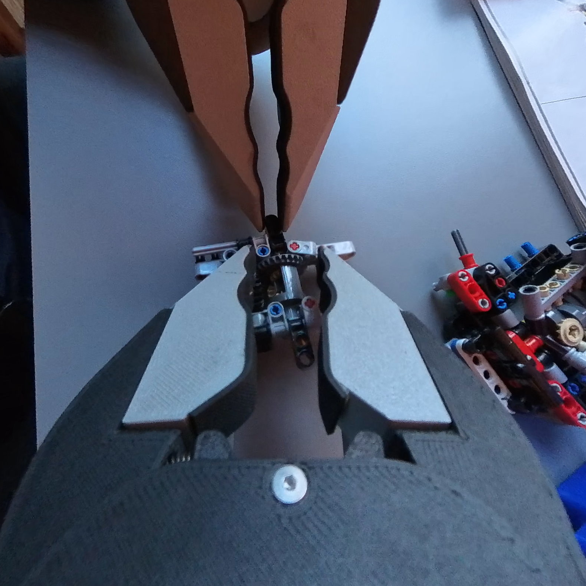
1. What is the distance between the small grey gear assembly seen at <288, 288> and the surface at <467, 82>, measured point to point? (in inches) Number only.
8.3
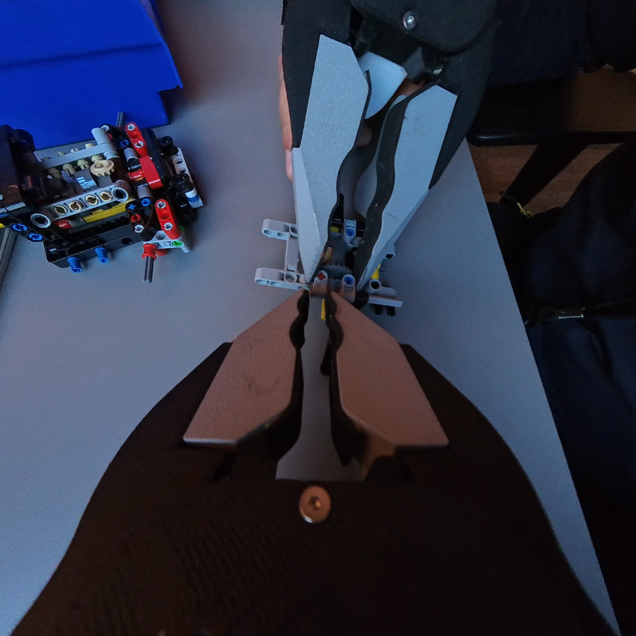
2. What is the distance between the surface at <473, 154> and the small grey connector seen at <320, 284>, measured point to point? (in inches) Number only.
55.3
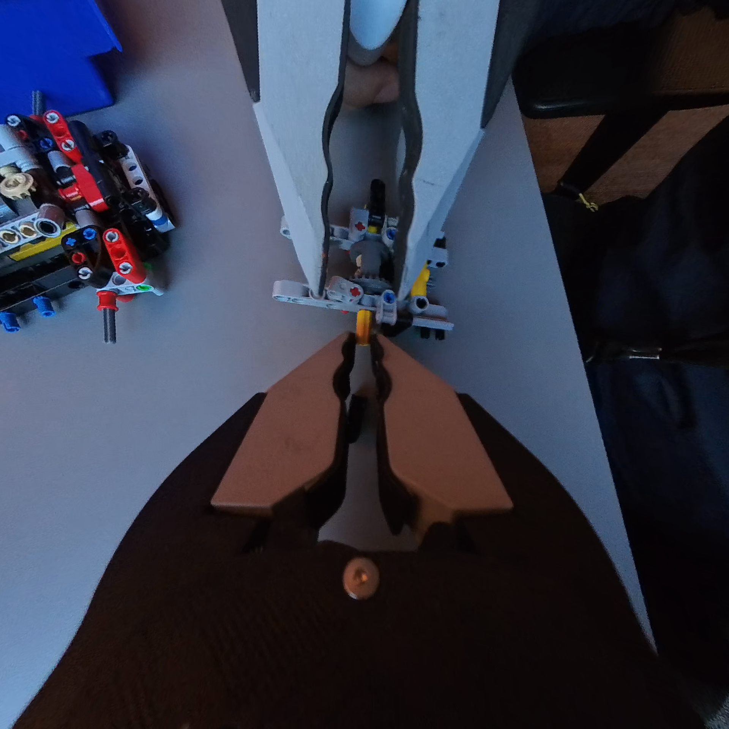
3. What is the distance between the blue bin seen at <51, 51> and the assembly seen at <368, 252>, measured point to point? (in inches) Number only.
6.7
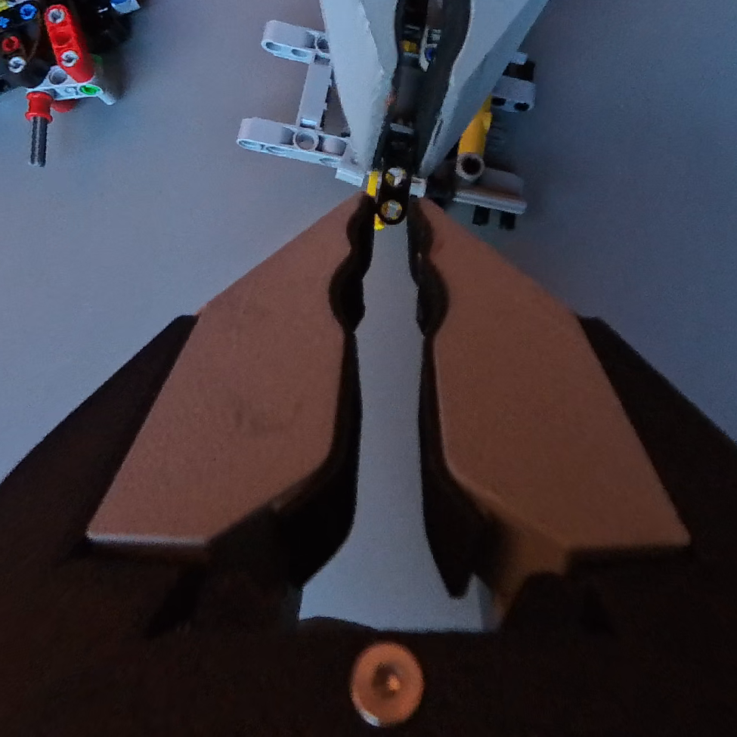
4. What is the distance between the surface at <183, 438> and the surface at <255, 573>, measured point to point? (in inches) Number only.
0.7
